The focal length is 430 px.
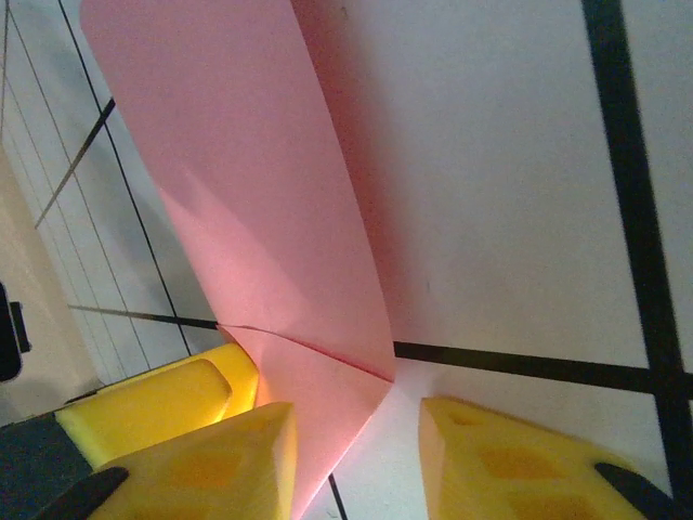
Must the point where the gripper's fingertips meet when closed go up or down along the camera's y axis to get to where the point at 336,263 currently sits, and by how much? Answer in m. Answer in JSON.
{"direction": "up", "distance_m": 0.035}

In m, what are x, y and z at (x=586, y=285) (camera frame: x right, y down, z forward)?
(0.035, 0.003, 0.061)

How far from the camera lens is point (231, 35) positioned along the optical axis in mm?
99

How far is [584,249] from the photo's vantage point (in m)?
0.060

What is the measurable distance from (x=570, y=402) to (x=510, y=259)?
0.025 metres

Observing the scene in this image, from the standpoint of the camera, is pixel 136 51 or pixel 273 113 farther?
pixel 136 51

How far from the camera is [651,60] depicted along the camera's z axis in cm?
4.8

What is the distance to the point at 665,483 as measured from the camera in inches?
2.45

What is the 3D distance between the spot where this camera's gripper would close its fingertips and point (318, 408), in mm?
35

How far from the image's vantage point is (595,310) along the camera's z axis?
6.2 cm

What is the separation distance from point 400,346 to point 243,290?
0.065 m

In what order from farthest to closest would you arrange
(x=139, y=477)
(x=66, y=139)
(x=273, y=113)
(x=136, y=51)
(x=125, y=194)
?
1. (x=66, y=139)
2. (x=125, y=194)
3. (x=136, y=51)
4. (x=273, y=113)
5. (x=139, y=477)

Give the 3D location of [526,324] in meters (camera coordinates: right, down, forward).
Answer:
(0.030, 0.010, 0.070)

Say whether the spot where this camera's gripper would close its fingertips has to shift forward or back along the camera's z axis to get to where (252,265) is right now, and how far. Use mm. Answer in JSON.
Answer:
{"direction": "forward", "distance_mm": 37}

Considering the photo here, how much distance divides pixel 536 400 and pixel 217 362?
0.345ft

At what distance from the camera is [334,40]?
0.081 metres

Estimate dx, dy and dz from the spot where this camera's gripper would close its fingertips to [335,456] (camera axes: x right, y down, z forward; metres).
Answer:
(-0.005, 0.022, 0.032)

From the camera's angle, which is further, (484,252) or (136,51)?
(136,51)

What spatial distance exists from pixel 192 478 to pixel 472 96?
2.95 inches

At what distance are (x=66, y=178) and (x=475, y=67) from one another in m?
0.315

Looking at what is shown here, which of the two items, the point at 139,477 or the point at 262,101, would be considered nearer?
the point at 139,477

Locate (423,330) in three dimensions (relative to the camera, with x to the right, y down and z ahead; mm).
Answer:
(16, 14, 88)

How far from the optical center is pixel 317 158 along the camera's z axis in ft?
0.306

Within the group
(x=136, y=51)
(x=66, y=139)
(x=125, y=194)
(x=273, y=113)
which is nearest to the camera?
(x=273, y=113)

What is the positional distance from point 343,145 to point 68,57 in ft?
0.630

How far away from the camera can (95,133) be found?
0.211 meters

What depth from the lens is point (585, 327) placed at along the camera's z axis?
64 millimetres
